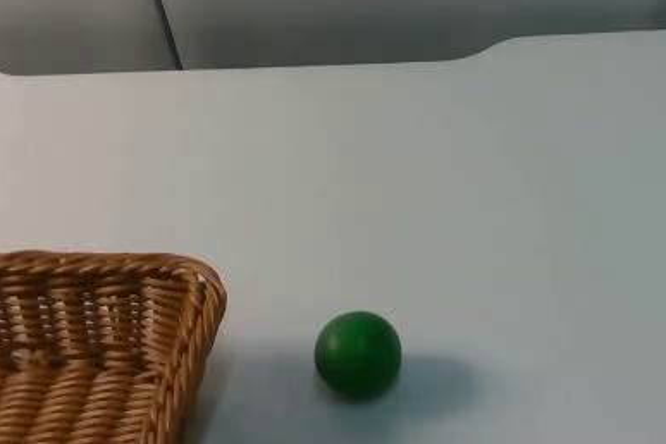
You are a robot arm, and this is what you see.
Operator: Determine whether the ball at (358, 353) is narrower than 0.11m.
Robot: Yes.
Operator: Find the distance between the ball at (358, 353) and the camera. In m, please. Tell me briefly.
Robot: That's 0.52m.
